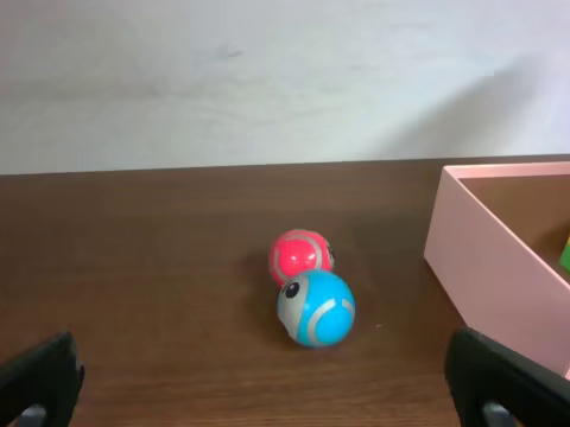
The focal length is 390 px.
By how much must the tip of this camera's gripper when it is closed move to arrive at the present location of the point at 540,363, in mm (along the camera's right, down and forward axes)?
(159, 57, 142)

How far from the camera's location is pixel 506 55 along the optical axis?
1.873 feet

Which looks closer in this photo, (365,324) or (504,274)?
(504,274)

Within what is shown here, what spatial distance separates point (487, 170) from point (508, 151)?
35.1 cm

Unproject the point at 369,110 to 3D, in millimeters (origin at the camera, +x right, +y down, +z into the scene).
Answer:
(129, -157, 597)

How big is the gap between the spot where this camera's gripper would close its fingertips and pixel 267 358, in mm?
216

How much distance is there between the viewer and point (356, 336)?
1.040 ft

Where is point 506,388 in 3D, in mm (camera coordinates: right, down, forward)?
(42, 34, 75)

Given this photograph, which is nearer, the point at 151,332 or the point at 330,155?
the point at 151,332

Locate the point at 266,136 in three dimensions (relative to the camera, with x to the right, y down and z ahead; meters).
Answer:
(-0.030, -0.120, 0.606)

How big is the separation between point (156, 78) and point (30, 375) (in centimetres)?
54.7

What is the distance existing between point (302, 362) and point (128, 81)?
0.47 meters

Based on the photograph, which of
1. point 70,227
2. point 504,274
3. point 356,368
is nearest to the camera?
point 504,274

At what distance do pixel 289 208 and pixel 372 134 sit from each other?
0.21 m

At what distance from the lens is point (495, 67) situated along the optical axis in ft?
1.90

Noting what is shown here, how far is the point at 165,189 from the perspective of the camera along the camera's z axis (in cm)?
55.4

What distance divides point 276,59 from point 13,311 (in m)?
0.44

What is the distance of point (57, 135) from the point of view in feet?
1.91

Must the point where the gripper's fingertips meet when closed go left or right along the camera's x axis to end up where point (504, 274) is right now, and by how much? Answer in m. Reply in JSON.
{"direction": "right", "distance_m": 0.155}

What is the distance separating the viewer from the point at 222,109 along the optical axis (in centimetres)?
58.1

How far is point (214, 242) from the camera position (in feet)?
1.43

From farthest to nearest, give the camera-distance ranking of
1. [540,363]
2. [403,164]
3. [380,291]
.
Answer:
[403,164]
[380,291]
[540,363]

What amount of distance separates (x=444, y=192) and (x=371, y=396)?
186 mm

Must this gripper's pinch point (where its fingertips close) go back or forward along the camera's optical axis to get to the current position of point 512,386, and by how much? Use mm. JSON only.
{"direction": "back", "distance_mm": 22}

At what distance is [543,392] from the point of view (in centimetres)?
6.6

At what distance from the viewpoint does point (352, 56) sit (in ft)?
1.82

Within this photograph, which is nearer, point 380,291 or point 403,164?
point 380,291
